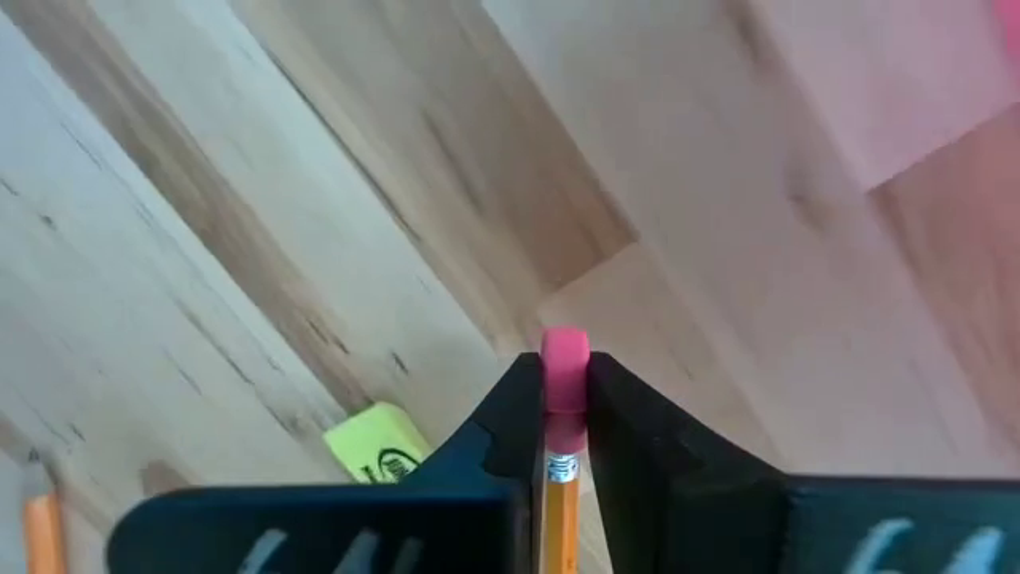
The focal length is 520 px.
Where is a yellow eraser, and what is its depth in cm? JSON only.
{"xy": [372, 442], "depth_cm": 13.4}
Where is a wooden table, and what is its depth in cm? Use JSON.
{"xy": [319, 190], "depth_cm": 12.1}
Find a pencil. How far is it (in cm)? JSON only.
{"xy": [561, 477], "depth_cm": 10.1}
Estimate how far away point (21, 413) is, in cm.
14.8
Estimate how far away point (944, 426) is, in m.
0.123
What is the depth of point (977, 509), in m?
0.036
